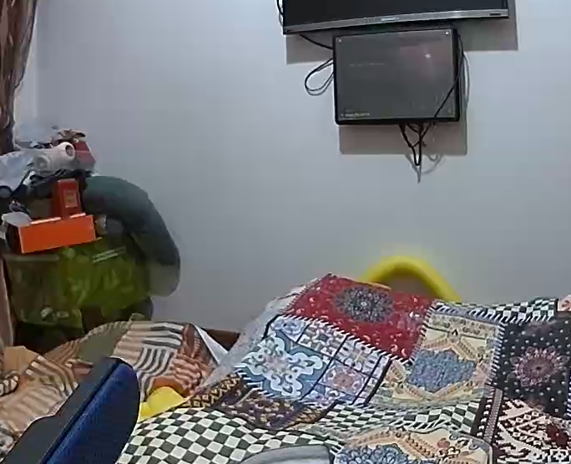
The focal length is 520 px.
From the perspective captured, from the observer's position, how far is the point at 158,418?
1.953ft

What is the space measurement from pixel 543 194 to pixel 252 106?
1.022 meters

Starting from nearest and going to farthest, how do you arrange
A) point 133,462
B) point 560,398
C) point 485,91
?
point 133,462
point 560,398
point 485,91

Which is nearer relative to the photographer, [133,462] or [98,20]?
[133,462]

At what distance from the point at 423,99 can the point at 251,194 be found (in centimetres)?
70.3

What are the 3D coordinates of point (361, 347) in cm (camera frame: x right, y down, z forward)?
(12.6, 19.5, 85.0)

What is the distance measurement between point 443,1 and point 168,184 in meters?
1.213

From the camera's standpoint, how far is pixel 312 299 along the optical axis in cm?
96.9

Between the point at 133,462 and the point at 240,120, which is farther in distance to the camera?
the point at 240,120

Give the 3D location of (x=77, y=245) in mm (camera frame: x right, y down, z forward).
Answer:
(-736, 50, 1718)

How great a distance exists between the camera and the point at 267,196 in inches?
71.89

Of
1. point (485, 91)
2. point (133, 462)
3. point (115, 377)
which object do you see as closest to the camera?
point (115, 377)

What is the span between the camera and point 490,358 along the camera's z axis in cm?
82.8

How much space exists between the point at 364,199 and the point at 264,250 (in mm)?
422

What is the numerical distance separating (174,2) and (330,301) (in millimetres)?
1441

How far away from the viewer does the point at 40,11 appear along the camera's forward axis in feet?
7.110

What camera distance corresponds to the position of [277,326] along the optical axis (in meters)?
0.866

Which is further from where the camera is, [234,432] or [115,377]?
[234,432]

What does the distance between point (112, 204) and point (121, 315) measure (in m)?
0.458

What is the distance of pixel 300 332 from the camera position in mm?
859

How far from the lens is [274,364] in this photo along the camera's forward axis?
2.563 ft

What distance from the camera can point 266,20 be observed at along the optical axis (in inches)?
66.98

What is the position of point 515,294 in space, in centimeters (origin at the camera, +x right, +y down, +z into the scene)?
(73.2, 20.4, 153.4)
